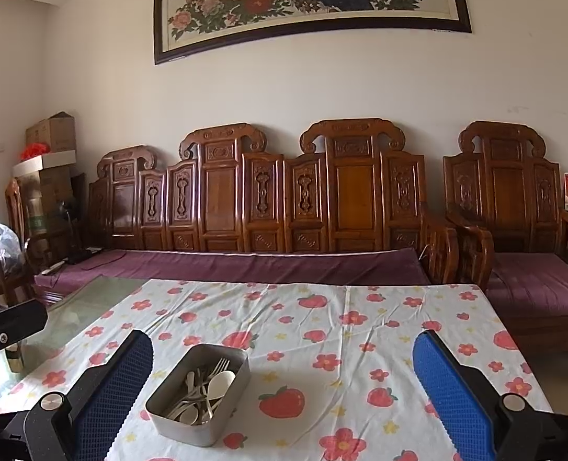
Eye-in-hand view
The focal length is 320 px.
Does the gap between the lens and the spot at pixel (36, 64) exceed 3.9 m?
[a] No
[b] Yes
a

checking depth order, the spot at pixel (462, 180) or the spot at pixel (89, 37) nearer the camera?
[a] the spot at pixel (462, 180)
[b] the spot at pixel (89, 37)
a

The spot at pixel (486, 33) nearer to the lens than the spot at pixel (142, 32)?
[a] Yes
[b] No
a

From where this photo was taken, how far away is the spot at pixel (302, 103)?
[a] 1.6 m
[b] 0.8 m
a

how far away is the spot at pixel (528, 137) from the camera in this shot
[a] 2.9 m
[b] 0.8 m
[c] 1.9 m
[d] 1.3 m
d

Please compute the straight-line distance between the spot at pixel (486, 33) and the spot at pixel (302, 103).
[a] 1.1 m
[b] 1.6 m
a

